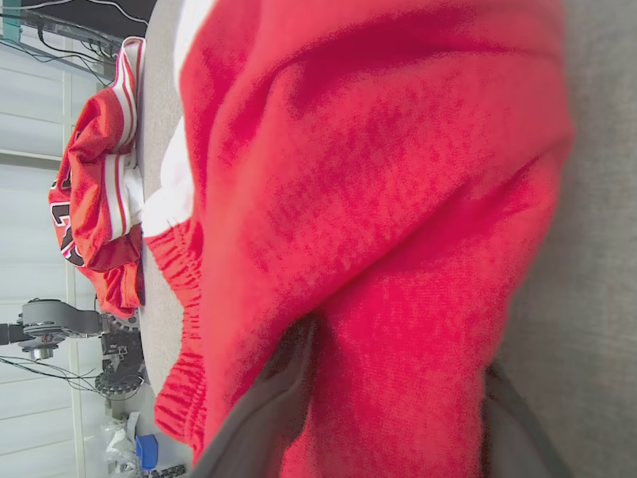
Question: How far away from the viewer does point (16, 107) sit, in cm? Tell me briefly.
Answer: Around 174.5 cm.

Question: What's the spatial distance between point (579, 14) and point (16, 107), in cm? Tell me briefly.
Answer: Close to 215.1 cm.

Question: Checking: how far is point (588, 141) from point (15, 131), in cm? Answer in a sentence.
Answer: It's about 213.7 cm.

